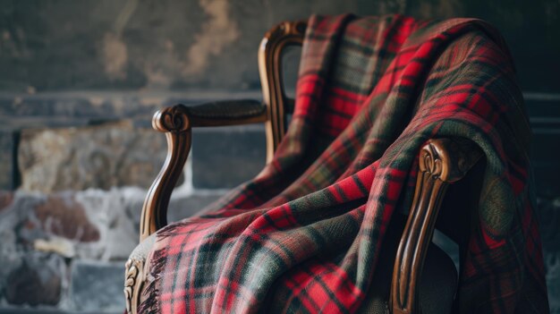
Q1. The point at [313, 203] and the point at [2, 46]: which of them is farther from the lens?
A1. point at [2, 46]

Q2. Depth estimate for the stone block at [89, 157], please. (in feet) Number only.
A2. 8.4

Q3. is the point at [393, 21] behind the point at [6, 145] depth-wise
Yes or no?
A3. no

Q4. Report the point-to-point distance between the point at [2, 46] and the stone block at [89, 157]. (in feet) Number only.
A4. 1.4

Q5. Q: distance between the point at [393, 21] and the point at [6, 145], in feet? Number only.
A5. 3.9

